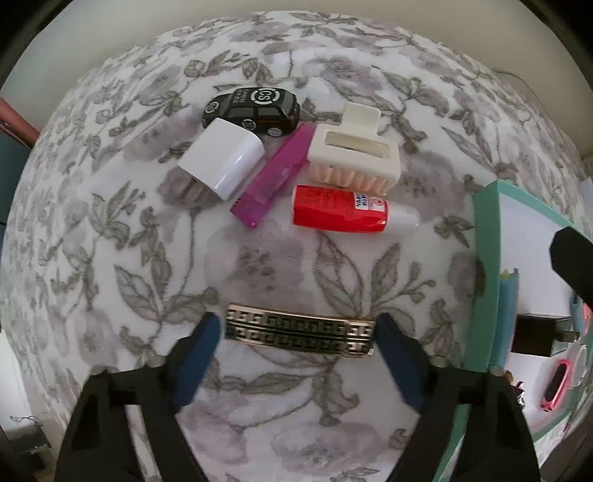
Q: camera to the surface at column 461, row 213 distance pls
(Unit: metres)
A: I'd estimate 0.131m.
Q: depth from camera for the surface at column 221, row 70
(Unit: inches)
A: Close to 6.5in.
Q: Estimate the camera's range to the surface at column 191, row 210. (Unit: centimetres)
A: About 14.1cm.
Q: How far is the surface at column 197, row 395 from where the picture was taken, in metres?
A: The camera is 0.122m from the surface at column 197, row 395.
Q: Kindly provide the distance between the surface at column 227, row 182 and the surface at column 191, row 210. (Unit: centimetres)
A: That's roughly 3.8cm.
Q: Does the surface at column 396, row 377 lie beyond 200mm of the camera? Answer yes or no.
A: no
